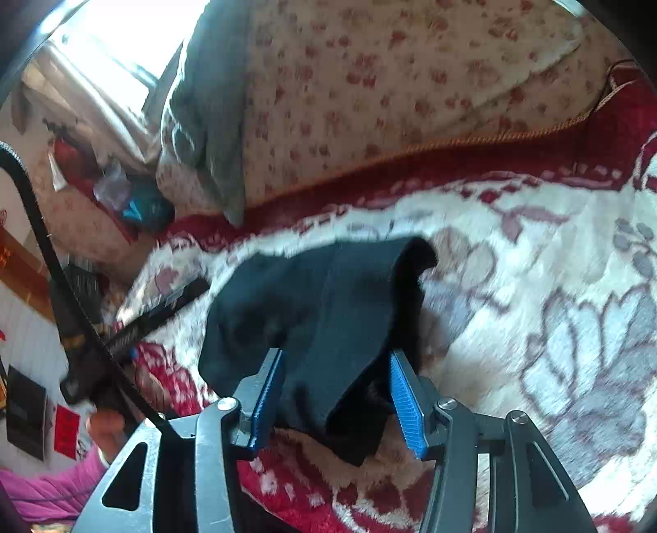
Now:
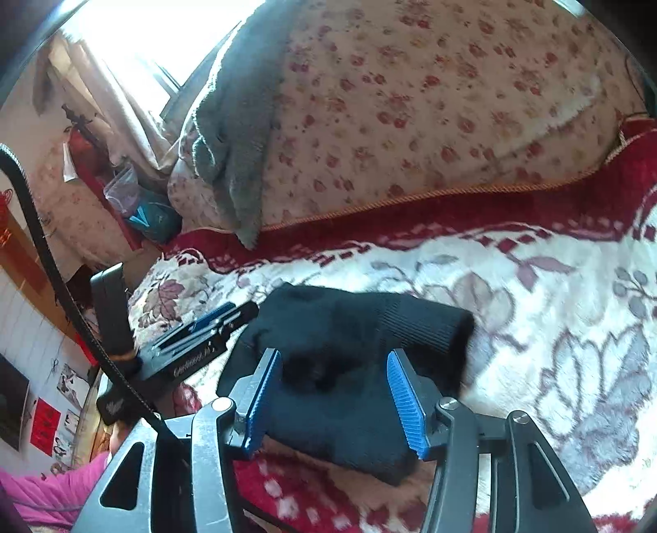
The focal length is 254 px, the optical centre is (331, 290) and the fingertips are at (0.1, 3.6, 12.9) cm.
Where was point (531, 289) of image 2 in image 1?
[516, 242]
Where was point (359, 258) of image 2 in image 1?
[336, 223]
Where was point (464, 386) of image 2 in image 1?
[437, 353]
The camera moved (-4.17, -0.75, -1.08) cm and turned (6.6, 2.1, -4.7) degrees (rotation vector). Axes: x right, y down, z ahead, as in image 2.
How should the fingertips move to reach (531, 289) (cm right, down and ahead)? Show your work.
In image 1: (516, 242)
Lens distortion: too large to triangulate
Depth ≈ 19.1 cm
Right of the camera ≈ 19.6 cm
Down from the camera ≈ -0.1 cm
From the fingertips = (right, down, depth) - fingertips = (19.6, -0.1, 19.1) - (0.1, 3.6, 12.9) = (19.5, -3.7, 6.2) cm
Between the fingers? no
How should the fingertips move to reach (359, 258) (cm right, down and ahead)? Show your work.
In image 1: (336, 223)
Lens distortion: small
Without the rotation = (336, 223) rotated by (-6.6, -2.1, 4.7) degrees = (331, 254)
Parallax in x = 331 - 359 = -28 px
Pixels from centre = 331 - 331 = 0 px
Depth = (focal length * move right - pixels from centre * move ahead) / parallax = (254 * (-4.17) - 0 * (-1.08)) / (-28) = (-1059.18 - 0) / (-28) = -1059.18 / (-28) = 37.8 cm
Right of the camera = (x - centre x) * depth / focal length = (359 - 331) * 37.8 / 254 = 4.2 cm
Down from the camera = (y - centre y) * depth / focal length = (258 - 290) * 37.8 / 254 = -4.8 cm
From the fingertips = (right, down, depth) - fingertips = (4.2, -4.8, 37.8) - (0.1, 3.6, 12.9) = (4.1, -8.4, 24.9) cm
Between the fingers? no
